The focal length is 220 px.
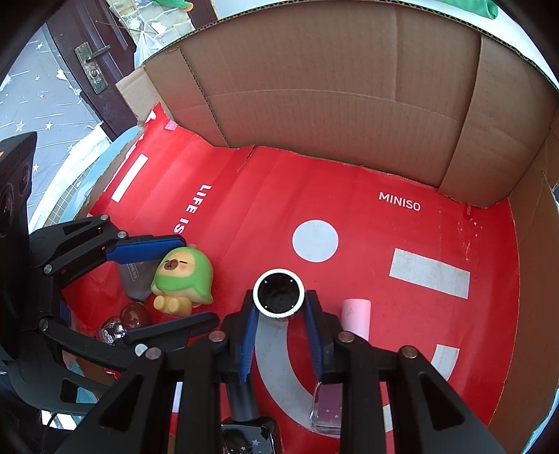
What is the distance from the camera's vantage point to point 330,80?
10.8 cm

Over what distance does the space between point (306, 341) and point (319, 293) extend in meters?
0.031

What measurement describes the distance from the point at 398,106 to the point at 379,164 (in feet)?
0.185

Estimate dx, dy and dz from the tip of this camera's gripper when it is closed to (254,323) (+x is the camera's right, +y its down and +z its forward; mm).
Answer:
(-13, 3, -30)

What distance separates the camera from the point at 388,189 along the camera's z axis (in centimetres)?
15.0

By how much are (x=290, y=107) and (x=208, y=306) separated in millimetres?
159

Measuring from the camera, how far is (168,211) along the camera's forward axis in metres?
0.190

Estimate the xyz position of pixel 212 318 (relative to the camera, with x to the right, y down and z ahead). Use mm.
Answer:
(-36, 41, 107)

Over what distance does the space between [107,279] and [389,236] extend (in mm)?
252

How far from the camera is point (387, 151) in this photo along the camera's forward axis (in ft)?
0.447

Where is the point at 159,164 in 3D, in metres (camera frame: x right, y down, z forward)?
(-0.129, -0.083, 0.192)

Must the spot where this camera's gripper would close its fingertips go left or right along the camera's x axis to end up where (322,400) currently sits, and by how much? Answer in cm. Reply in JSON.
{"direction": "right", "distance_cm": 2.0}

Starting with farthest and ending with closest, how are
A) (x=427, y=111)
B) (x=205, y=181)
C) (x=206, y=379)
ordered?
(x=205, y=181)
(x=427, y=111)
(x=206, y=379)

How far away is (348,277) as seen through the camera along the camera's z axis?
130mm

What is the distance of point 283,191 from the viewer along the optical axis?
168mm

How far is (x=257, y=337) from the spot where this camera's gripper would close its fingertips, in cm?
2.7

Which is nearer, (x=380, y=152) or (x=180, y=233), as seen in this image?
(x=380, y=152)

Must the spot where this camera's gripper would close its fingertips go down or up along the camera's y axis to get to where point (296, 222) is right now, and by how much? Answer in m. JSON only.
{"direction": "up", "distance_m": 0.051}

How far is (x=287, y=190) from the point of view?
6.59 inches

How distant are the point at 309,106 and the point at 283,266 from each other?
0.387 ft

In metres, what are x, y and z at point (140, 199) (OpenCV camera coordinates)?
(-0.142, -0.044, 0.182)

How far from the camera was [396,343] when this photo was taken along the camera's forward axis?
0.344 ft

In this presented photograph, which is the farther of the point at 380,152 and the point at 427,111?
the point at 380,152

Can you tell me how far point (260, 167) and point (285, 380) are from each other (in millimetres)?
166

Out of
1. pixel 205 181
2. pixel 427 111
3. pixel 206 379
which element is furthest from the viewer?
pixel 205 181

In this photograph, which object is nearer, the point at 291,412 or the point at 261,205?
the point at 291,412

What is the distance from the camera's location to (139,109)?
156mm
